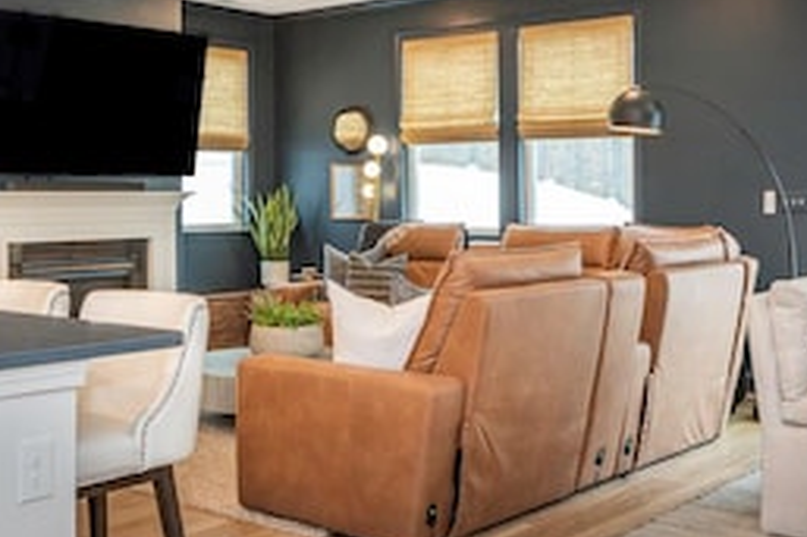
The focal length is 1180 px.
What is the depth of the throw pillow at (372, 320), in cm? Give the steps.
Endpoints: (326, 296), (432, 296)
True size ≈ 35.5 cm
Size in the image = 432 − 326 = 106 px
Distance = focal length × true size / size in the image = 1180 × 35.5 / 106 = 395.2 cm
